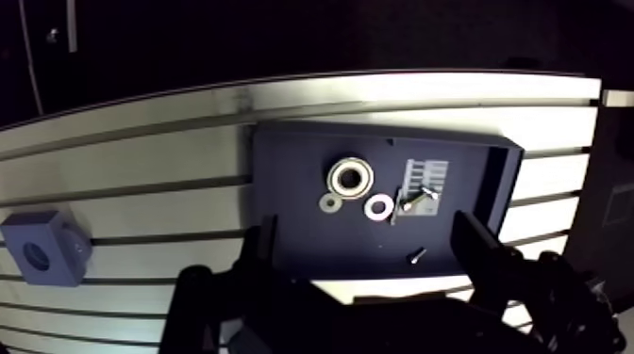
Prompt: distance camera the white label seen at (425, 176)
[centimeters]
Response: 28.0 centimeters

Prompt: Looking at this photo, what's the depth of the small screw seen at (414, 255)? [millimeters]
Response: 309 millimeters

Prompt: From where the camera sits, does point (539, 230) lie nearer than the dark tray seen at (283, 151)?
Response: no

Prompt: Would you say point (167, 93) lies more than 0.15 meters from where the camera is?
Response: yes

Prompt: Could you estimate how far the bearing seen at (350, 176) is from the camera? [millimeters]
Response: 274 millimeters

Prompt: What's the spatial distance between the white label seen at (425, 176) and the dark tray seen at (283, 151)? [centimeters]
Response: 11.4 centimeters

